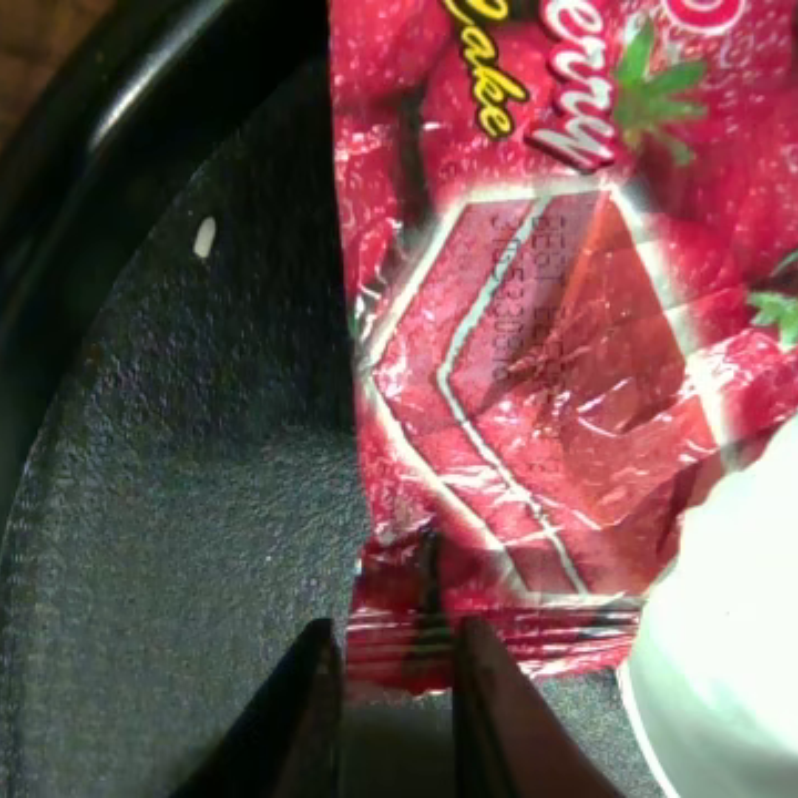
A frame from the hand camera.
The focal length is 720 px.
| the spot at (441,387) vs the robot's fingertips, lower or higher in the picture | Higher |
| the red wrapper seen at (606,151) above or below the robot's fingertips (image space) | Above |
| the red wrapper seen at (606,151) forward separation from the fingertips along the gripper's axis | 1.0 centimeters |
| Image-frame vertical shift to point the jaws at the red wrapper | Up |
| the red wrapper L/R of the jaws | Right |
